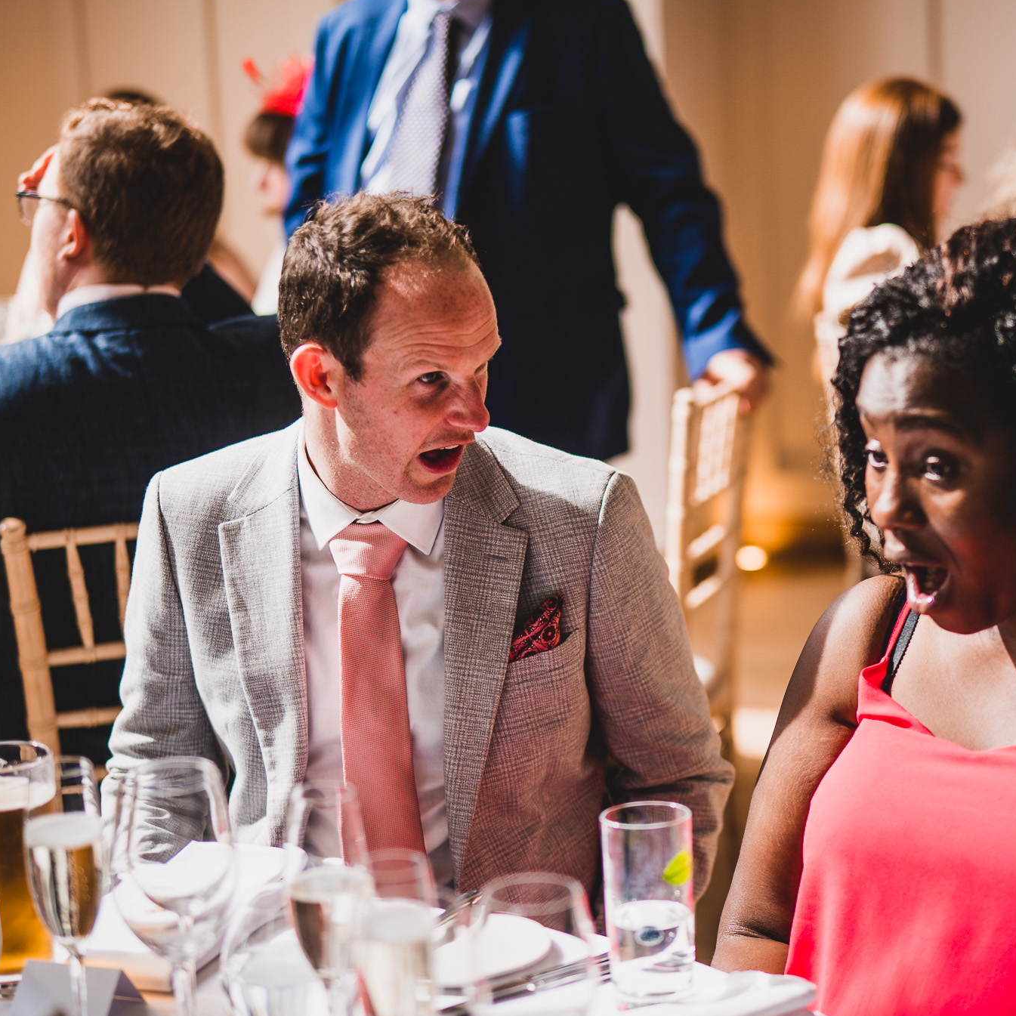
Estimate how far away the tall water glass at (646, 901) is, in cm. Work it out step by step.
Opposite edges: (645, 801), (655, 999)
Physical size: about 15.5 cm
Apparent size = sqrt((655 - 645)^2 + (999 - 801)^2) = 198 px
Focal length: about 1600 px
Depth = focal length * physical size / apparent size = 1600 * 15.5 / 198 = 125.3 cm
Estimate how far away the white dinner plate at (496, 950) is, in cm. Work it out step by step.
Opposite edges: (432, 963), (549, 934)
Physical size: about 8.3 cm
Apparent size = sqrt((549 - 432)^2 + (963 - 934)^2) = 121 px
Depth = focal length * physical size / apparent size = 1600 * 8.3 / 121 = 109.8 cm
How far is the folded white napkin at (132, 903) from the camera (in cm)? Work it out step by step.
Opposite edges: (91, 965), (278, 847)
Physical size: about 18.3 cm
Apparent size = sqrt((278 - 91)^2 + (965 - 847)^2) = 221 px
Depth = focal length * physical size / apparent size = 1600 * 18.3 / 221 = 132.5 cm
